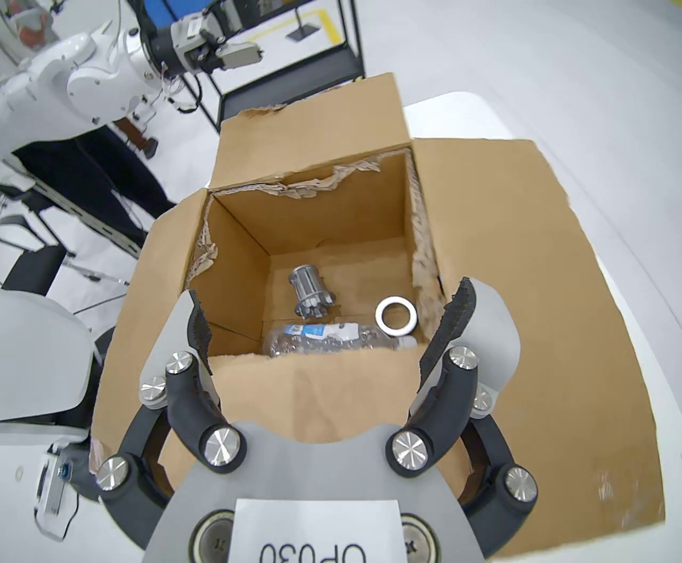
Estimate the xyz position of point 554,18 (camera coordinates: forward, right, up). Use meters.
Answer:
(1.391, 1.490, 1.641)

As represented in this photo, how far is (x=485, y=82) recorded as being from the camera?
1342mm

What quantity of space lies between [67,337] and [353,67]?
1.42 meters

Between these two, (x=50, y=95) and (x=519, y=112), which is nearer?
(x=50, y=95)

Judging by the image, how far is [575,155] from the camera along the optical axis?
1003mm

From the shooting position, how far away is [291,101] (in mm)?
1210

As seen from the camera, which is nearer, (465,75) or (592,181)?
(592,181)

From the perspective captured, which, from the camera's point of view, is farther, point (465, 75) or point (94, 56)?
point (465, 75)

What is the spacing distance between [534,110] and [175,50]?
158.6 cm

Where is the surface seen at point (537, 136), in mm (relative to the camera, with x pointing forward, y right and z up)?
(1102, 984, 629)

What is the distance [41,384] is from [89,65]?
46.6cm

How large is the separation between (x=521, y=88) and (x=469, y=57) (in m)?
0.44

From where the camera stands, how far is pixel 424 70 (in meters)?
1.54

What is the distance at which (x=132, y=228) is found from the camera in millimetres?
1012

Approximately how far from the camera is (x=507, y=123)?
1188 millimetres

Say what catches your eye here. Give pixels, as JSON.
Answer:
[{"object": "clear plastic bottle", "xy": [331, 338]}, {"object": "flat metal ring", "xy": [395, 316]}]

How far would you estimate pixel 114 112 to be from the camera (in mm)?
364

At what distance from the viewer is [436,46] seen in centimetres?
161.1
